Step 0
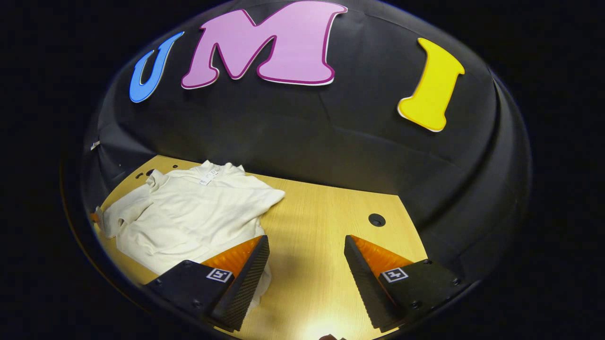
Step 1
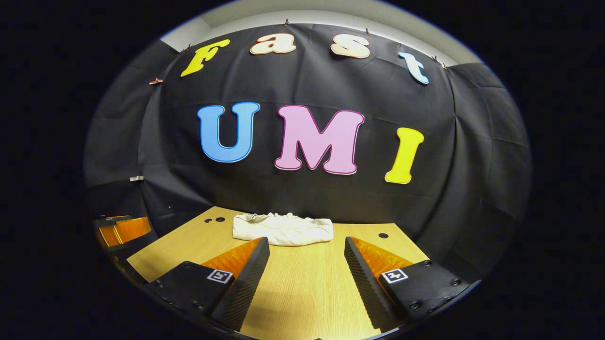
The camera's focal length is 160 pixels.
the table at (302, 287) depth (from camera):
0.333 m
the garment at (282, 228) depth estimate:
0.666 m
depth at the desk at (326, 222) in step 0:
0.359 m
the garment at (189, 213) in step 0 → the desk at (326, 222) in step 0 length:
0.356 m
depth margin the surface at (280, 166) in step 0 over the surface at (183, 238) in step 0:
0.222 m
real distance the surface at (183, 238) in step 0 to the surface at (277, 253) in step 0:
0.217 m
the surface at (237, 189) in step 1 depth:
0.733 m
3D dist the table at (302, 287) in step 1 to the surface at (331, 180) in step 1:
0.505 m
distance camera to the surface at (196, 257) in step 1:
0.365 m
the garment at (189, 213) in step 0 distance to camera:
0.293 m
